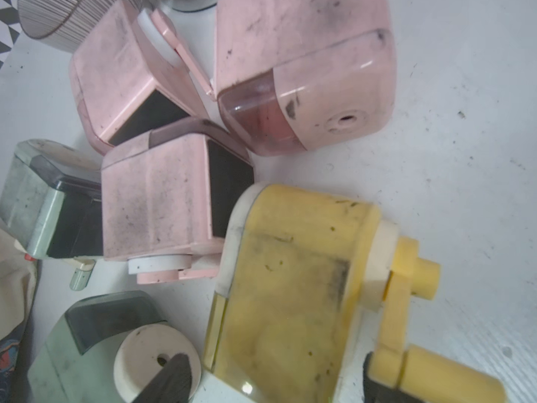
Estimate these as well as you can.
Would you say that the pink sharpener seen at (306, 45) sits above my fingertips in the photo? yes
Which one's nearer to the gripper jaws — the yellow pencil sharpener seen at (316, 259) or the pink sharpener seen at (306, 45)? yellow pencil sharpener
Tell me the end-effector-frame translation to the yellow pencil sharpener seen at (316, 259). 23 mm to the right / 36 mm up / 9 mm forward
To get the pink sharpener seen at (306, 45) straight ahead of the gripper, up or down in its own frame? up
